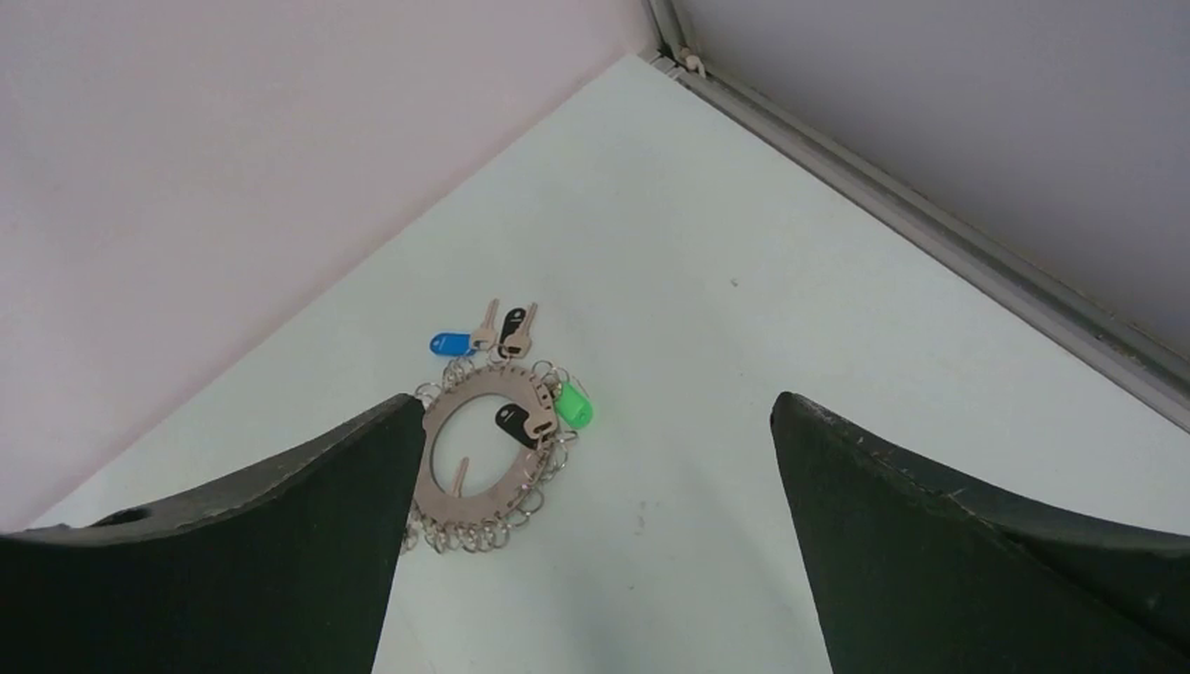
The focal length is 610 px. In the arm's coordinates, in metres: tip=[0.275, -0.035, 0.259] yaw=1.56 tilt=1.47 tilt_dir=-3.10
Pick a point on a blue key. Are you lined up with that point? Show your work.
Blue key: at (452, 343)
Where the gripper would land if lowered straight down: (786, 585)
Error right in the picture ≈ -0.251 m
Error up in the picture ≈ 0.218 m
Picture right, in the arm's axes = (cos(yaw), sin(yaw)) = (cos(1.56), sin(1.56)) = (0.011, 1.000)
Picture up, in the arm's axes = (-sin(yaw), cos(yaw)) = (-1.000, 0.011)
Move = error right × picture right + error up × picture up = -0.251 × (0.011, 1.000) + 0.218 × (-1.000, 0.011) = (-0.221, -0.249) m
Goal = tip + move = (0.275, -0.035) + (-0.221, -0.249) = (0.054, -0.284) m
Length of the move = √((-0.221)² + (-0.249)²) = 0.333 m
Lined up (within 0.02 m)? 0.333 ≥ 0.02, so no
